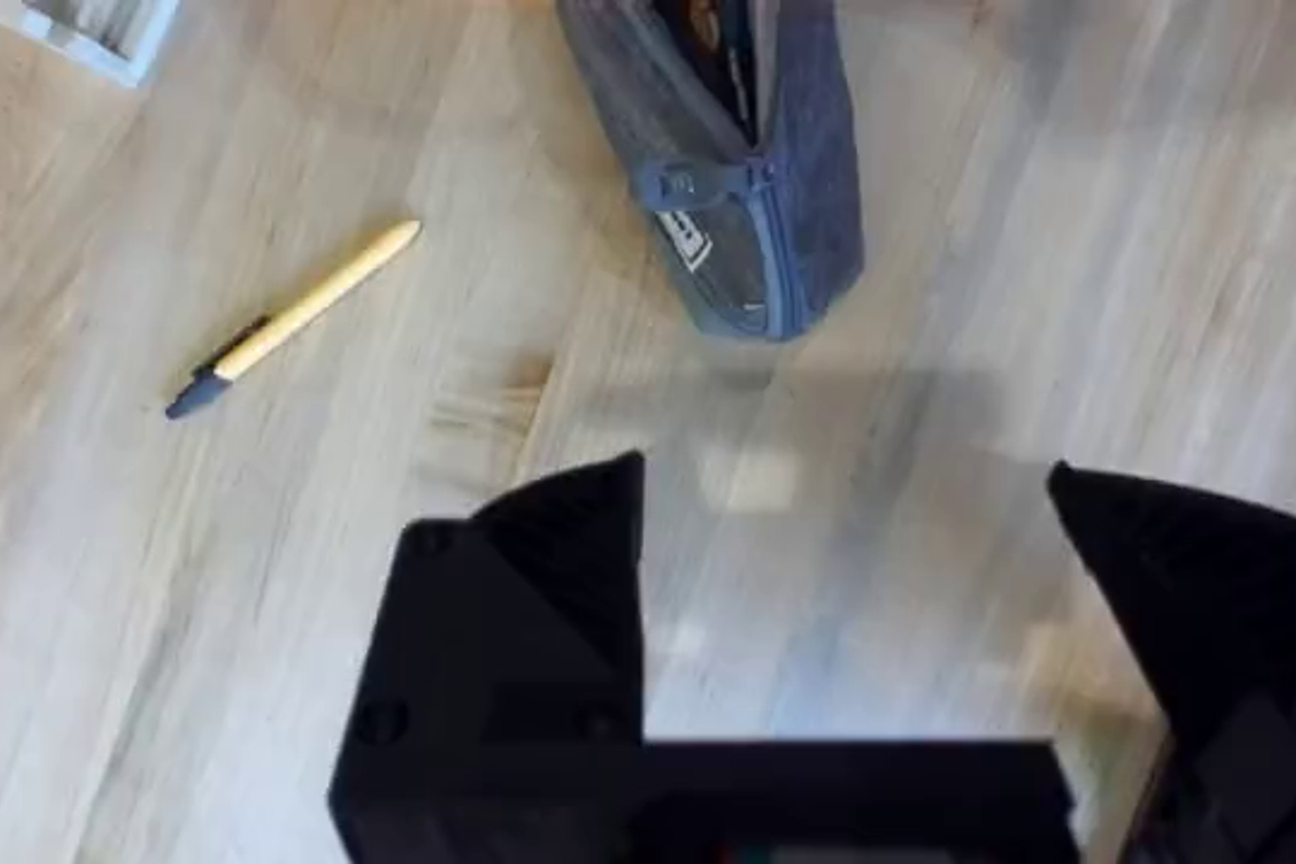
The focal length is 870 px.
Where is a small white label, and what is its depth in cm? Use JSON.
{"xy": [690, 241], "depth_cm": 33.6}
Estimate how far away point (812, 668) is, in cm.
37.1
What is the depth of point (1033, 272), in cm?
36.4
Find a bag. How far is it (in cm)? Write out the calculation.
Location: (716, 80)
Edges: (631, 178), (853, 136)
Size in pixels = sqrt((853 - 631)**2 + (178 - 136)**2) = 226 px
Physical size ~ 8.4 cm
Depth = focal length * physical size / size in pixels = 870 * 8.4 / 226 = 32.3 cm
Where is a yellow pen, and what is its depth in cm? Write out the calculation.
Location: (262, 337)
Edges: (167, 413), (410, 221)
Size in pixels = sqrt((410 - 167)**2 + (413 - 221)**2) = 310 px
Physical size ~ 14.5 cm
Depth = focal length * physical size / size in pixels = 870 * 14.5 / 310 = 40.7 cm
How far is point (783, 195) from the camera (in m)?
0.30
